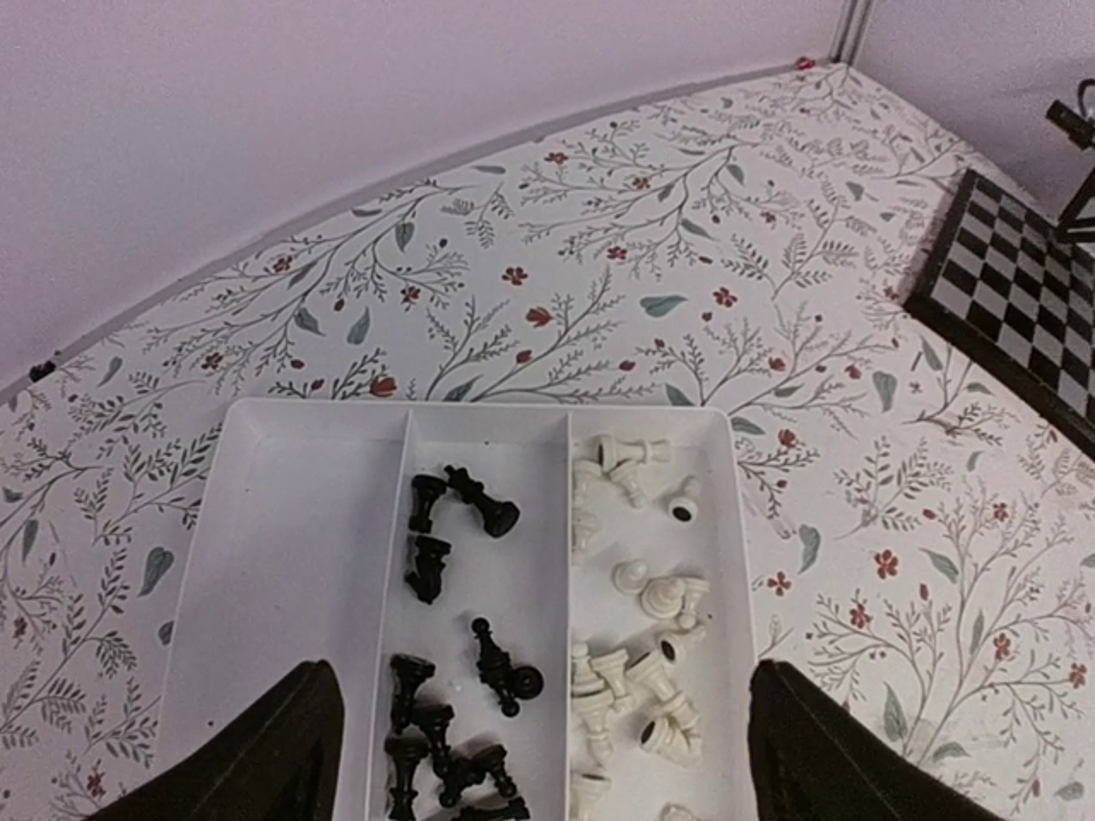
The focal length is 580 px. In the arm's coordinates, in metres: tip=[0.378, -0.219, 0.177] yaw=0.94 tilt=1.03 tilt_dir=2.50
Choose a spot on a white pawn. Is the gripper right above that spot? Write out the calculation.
White pawn: pixel (628, 573)
Going straight down, the gripper lands at: (539, 725)
Gap right in the image ≈ 0.043 m
Gap up in the image ≈ 0.071 m
Image right, in the arm's axes = (cos(yaw), sin(yaw)) = (cos(0.94), sin(0.94)) = (0.590, 0.808)
Image up, in the arm's axes = (-sin(yaw), cos(yaw)) = (-0.808, 0.590)
Move = gap right × image right + gap up × image up = 0.043 × (0.590, 0.808) + 0.071 × (-0.808, 0.590) = (-0.032, 0.077) m
Target = tip + move = (0.378, -0.219) + (-0.032, 0.077) = (0.346, -0.142) m
Length of the move = √((-0.032)² + 0.077²) = 0.083 m
Lined up (within 0.02 m)? 0.083 ≥ 0.02, so no
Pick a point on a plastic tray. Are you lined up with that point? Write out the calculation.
Plastic tray: pixel (298, 551)
Going straight down, the gripper lands at: (539, 725)
Gap right in the image ≈ -0.125 m
Gap up in the image ≈ 0.082 m
Image right, in the arm's axes = (cos(yaw), sin(yaw)) = (cos(0.94), sin(0.94)) = (0.590, 0.808)
Image up, in the arm's axes = (-sin(yaw), cos(yaw)) = (-0.808, 0.590)
Move = gap right × image right + gap up × image up = -0.125 × (0.590, 0.808) + 0.082 × (-0.808, 0.590) = (-0.140, -0.053) m
Target = tip + move = (0.378, -0.219) + (-0.140, -0.053) = (0.238, -0.272) m
Length of the move = √((-0.140)² + (-0.053)²) = 0.150 m
Lined up (within 0.02 m)? 0.150 ≥ 0.02, so no
